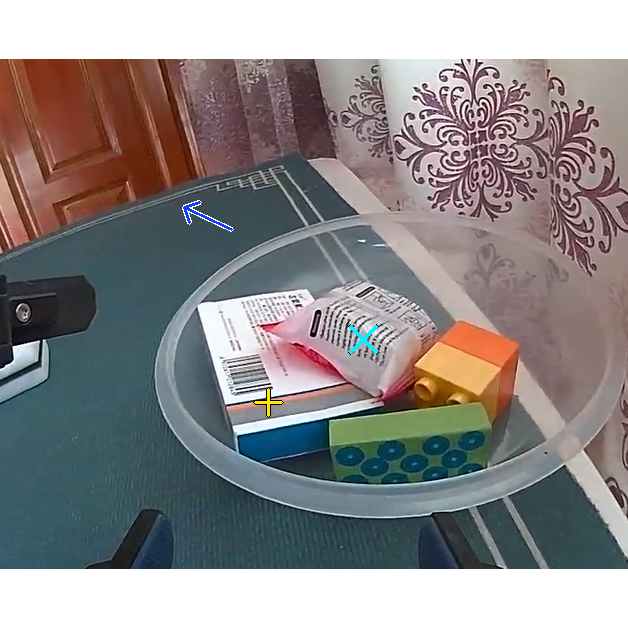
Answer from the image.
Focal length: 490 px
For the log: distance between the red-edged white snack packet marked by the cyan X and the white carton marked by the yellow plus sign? 4.6cm
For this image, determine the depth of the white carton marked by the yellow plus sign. 19.2cm
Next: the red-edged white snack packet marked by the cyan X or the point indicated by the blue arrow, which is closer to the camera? the red-edged white snack packet marked by the cyan X
